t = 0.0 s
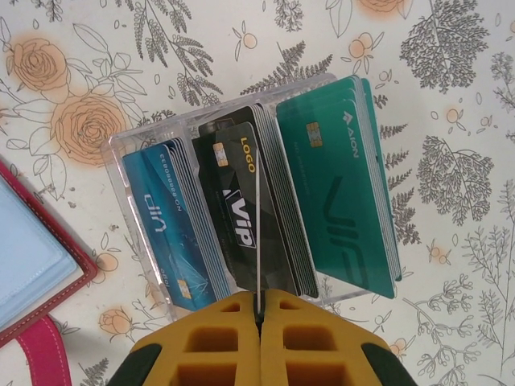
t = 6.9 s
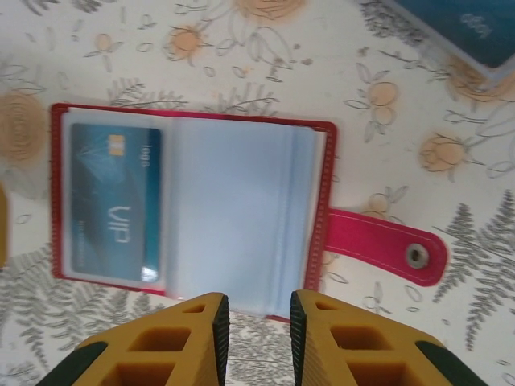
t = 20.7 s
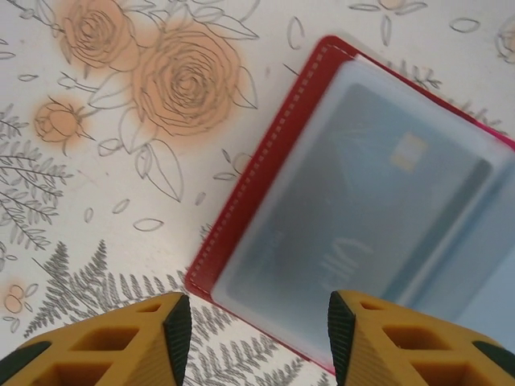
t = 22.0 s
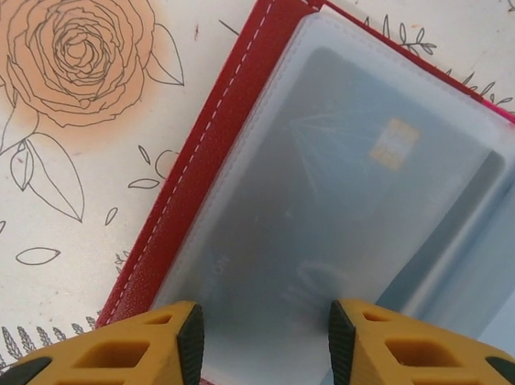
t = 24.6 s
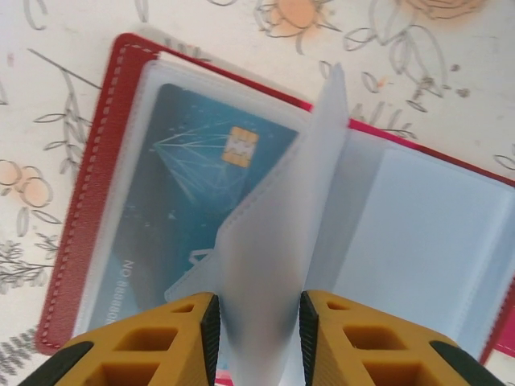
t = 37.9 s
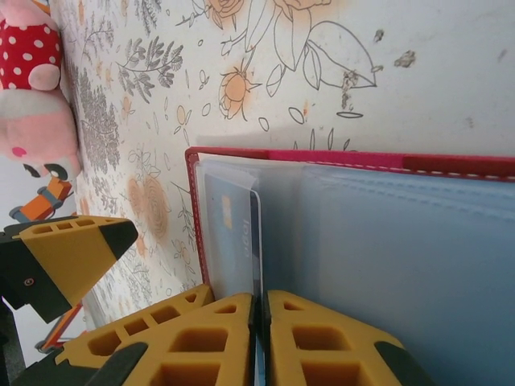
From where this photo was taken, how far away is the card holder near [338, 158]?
8.3 centimeters.

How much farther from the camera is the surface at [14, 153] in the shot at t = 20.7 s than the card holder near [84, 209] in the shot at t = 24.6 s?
3.0 centimeters.

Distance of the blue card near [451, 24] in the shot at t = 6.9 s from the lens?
12.7 centimeters.

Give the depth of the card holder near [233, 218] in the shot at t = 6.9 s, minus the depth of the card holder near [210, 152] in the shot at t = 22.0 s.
7.3 centimeters.

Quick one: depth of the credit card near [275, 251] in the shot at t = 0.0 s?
14.1 centimeters.

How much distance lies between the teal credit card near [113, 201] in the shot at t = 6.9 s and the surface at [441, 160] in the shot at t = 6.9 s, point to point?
17.0 centimeters.

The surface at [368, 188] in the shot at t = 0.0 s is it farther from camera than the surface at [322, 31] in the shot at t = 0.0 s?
No.

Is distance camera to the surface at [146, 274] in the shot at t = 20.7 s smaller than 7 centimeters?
No.

